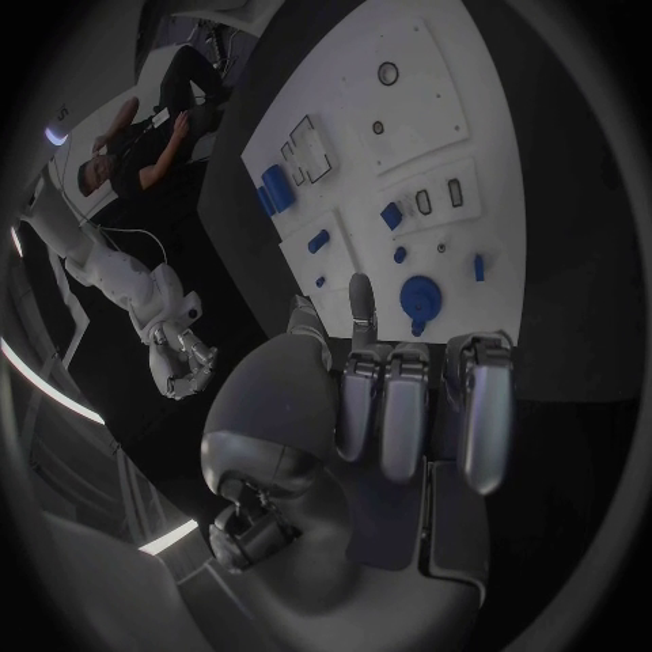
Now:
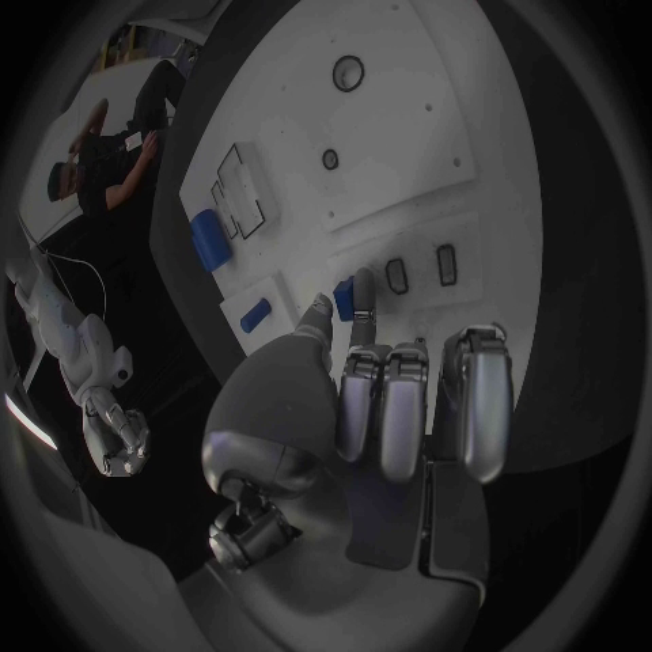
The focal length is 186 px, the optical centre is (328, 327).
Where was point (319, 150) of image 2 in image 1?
[370, 121]
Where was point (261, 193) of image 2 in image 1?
[327, 149]
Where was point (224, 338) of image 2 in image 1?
[276, 280]
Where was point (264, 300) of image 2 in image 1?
[323, 231]
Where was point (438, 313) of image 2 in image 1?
[453, 229]
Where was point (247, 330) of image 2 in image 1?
[313, 251]
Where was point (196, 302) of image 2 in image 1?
[249, 251]
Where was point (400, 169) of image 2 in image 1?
[422, 133]
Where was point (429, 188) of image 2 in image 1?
[441, 144]
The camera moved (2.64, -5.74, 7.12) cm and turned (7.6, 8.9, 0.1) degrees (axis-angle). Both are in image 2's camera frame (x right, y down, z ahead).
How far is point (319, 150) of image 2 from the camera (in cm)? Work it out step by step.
In image 1: (370, 121)
Lens distortion: too large to triangulate
Estimated depth ≈ 11.1 cm
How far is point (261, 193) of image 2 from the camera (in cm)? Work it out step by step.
In image 1: (327, 149)
Lens distortion: too large to triangulate
Estimated depth ≈ 14.4 cm
